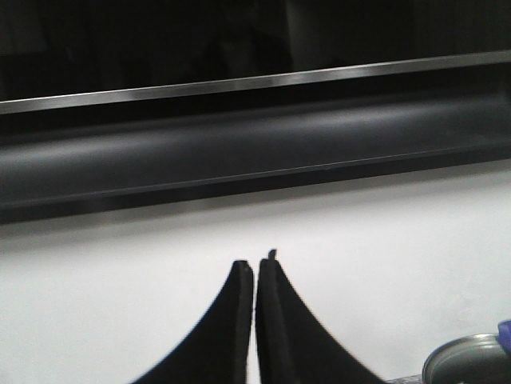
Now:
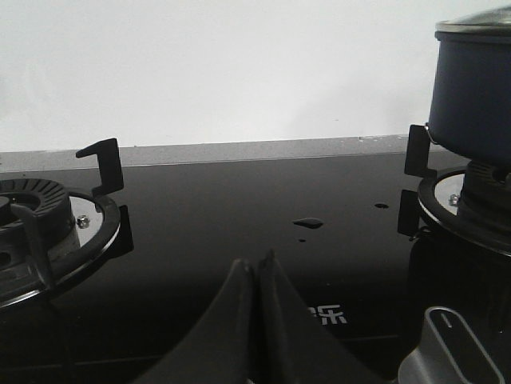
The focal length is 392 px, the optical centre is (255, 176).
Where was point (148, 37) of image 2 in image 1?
[146, 326]
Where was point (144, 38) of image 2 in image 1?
[142, 328]
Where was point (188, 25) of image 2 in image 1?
[183, 309]
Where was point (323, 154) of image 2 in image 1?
out of view
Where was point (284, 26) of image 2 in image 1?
hidden
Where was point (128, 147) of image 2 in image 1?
out of view
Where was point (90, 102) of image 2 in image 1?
out of view
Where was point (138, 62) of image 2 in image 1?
[136, 350]
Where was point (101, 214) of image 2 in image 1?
out of view
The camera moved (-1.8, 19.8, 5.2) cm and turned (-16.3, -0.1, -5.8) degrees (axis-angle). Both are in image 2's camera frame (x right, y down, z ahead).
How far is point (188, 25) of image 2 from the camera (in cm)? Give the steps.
In image 1: (183, 309)
Lens distortion: small
Corrected for the turn = (183, 309) rotated by (16.3, 0.1, 5.8) degrees = (180, 185)
Parallax in y = 185 − 25 = 160 px
Pixels from centre = 185 − 176 = 9 px
Depth = (focal length × move down − pixels from centre × move ahead) ÷ parallax = (392 × 19.8 − 9 × 5.2) ÷ 160 = (7761.6 − 46.8) ÷ 160 = 7714.8 ÷ 160 = 48.2 cm
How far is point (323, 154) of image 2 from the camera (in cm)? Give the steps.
In image 1: out of view, so can't triangulate
Estimated depth ≈ 50.1 cm
